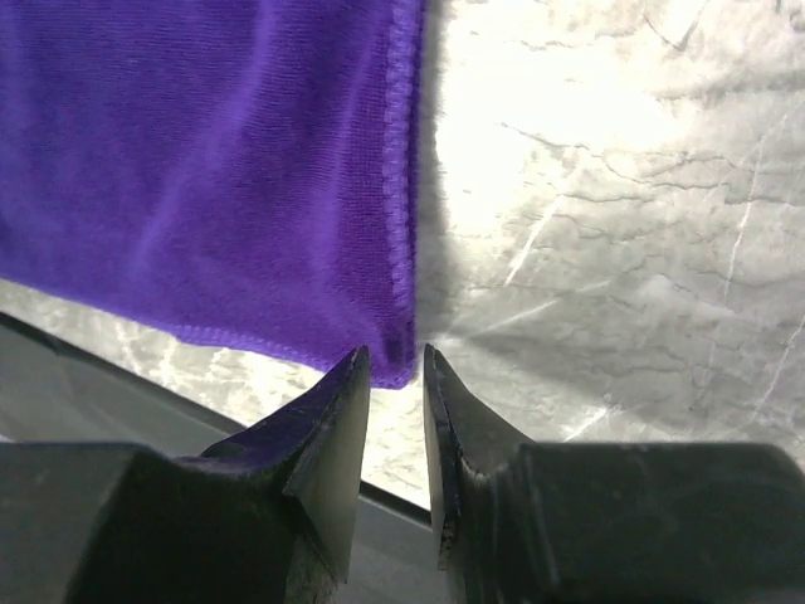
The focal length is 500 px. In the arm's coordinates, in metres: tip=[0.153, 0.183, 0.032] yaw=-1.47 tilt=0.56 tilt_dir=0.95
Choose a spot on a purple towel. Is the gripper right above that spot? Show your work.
Purple towel: at (208, 156)
Spot straight below the gripper: (426, 323)
Error right in the image: about -0.076 m
Error up in the image: about 0.051 m
Image right, in the arm's axes = (cos(yaw), sin(yaw)) = (cos(-1.47), sin(-1.47)) = (0.101, -0.995)
Image up, in the arm's axes = (-sin(yaw), cos(yaw)) = (0.995, 0.101)
Move = error right * image right + error up * image up = -0.076 * (0.101, -0.995) + 0.051 * (0.995, 0.101) = (0.043, 0.081) m
New position = tip + move = (0.153, 0.183) + (0.043, 0.081) = (0.196, 0.264) m
Distance to move = sqrt(0.043^2 + 0.081^2) = 0.092 m
Lined up (within 0.02 m)? 0.092 >= 0.02, so no
